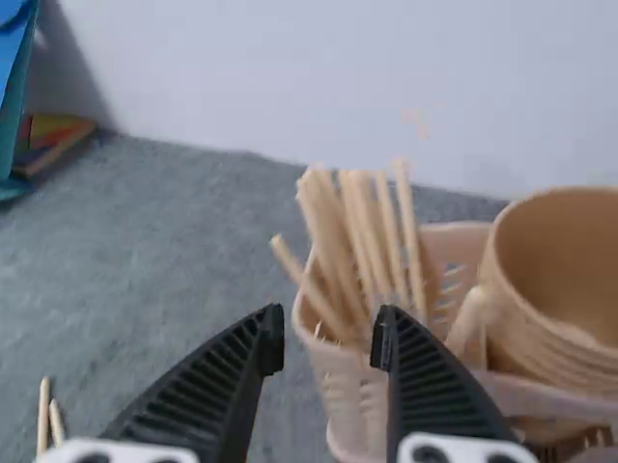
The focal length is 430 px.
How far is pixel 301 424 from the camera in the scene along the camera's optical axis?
289 millimetres

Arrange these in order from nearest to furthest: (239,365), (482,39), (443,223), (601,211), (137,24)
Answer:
1. (239,365)
2. (601,211)
3. (482,39)
4. (443,223)
5. (137,24)

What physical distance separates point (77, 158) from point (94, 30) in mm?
142

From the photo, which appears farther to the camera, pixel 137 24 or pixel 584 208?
pixel 137 24

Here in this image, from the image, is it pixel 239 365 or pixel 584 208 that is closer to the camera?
pixel 239 365

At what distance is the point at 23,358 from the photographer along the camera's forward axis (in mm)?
337

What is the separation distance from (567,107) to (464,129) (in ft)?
0.278

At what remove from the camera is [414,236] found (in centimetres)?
20.6

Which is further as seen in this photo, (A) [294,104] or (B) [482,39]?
(A) [294,104]

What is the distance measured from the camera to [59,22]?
18.86 inches

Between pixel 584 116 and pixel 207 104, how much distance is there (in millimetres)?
379

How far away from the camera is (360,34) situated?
380mm

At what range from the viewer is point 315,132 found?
1.568 ft

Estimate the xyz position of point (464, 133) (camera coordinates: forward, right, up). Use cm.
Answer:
(41.7, 14.0, 9.4)

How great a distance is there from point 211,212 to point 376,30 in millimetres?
224

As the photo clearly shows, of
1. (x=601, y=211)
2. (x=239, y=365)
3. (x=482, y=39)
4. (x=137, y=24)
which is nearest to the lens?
(x=239, y=365)

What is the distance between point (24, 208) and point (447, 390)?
492 millimetres

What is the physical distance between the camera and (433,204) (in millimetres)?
413

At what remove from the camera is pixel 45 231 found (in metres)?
0.426

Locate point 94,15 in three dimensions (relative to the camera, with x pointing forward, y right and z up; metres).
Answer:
(0.459, -0.236, 0.228)

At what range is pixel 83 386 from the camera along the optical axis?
318 millimetres

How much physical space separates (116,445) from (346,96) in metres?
0.403

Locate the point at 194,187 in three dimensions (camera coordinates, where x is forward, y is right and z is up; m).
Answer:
(0.454, -0.129, 0.046)
